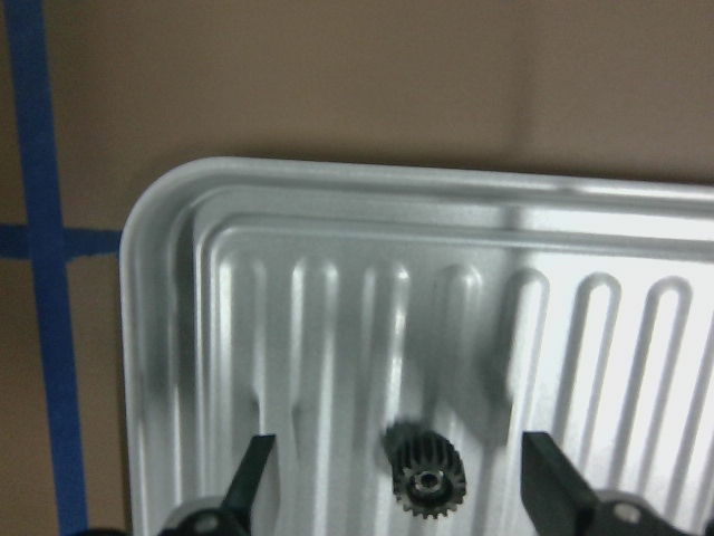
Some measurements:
In this picture, how far from the camera is the ribbed metal tray @ (336,180) in centimetres?
=> 14.0
Please report the distance between the lens and the surface at (173,500). (Unit: centimetres)
=> 16.3
How far away from the viewer does the small dark bearing gear @ (424,475) sit in centimetres?
=> 15.3
Report the depth value at the surface at (533,472). (Unit: centimetres)
=> 13.9
